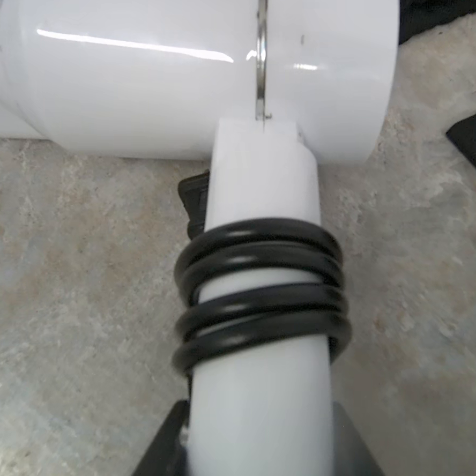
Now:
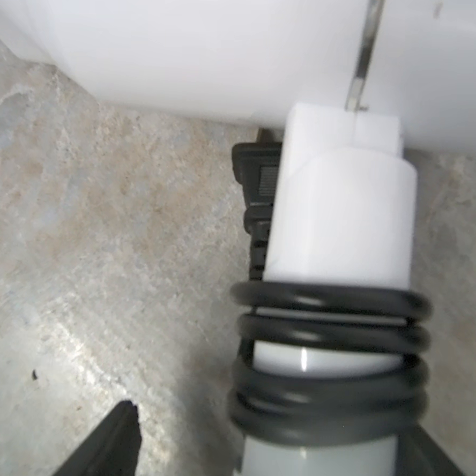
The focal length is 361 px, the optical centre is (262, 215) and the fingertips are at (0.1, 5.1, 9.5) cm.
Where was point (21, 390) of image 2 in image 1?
out of view
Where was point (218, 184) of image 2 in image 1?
[165, 243]
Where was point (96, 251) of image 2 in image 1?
[52, 303]
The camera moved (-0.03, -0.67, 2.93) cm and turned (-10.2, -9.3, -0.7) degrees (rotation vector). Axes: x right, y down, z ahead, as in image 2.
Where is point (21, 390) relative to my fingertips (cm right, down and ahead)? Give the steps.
Match in image 1: out of view, so can't triangulate
Depth by eye ≈ 11.5 cm
Right of the camera ≈ -7.7 cm
Down from the camera ≈ 5.2 cm
From the fingertips = (right, down, depth) - fingertips = (-7.7, 5.2, 11.5) - (0.1, 5.1, 9.5) = (-7.8, 0.1, 2.0) cm
Between the fingers? no
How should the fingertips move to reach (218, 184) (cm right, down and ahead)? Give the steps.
Match in image 1: (165, 243)
Lens distortion: small
With the camera's turn undone = (165, 243) rotated by (10.2, 9.3, 0.7) degrees = (226, 178)
Parallax in x = 226 - 218 = 8 px, too small to triangulate
Depth by eye ≈ 12.4 cm
Right of the camera = (x - centre x) · depth / focal length = (218 - 262) · 12.4 / 361 = -1.5 cm
Down from the camera = (y - centre y) · depth / focal length = (184 - 215) · 12.4 / 361 = -1.1 cm
From the fingertips = (right, down, depth) - fingertips = (-1.5, -1.1, 12.4) - (0.1, 5.1, 9.5) = (-1.6, -6.2, 2.9) cm
Between the fingers? no
